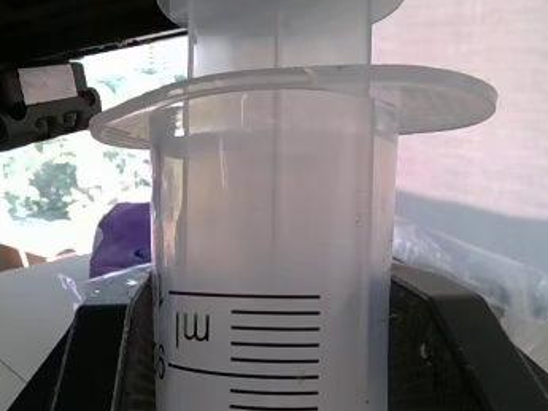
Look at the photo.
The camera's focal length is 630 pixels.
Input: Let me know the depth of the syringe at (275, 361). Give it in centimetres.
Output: 8.1 centimetres
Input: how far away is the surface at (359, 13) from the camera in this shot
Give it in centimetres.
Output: 8.9 centimetres
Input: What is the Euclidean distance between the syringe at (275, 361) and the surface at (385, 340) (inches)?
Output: 0.7 inches
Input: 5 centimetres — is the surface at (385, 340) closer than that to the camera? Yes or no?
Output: no
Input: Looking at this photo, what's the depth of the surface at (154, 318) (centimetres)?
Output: 9.0 centimetres
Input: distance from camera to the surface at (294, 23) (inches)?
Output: 3.4 inches
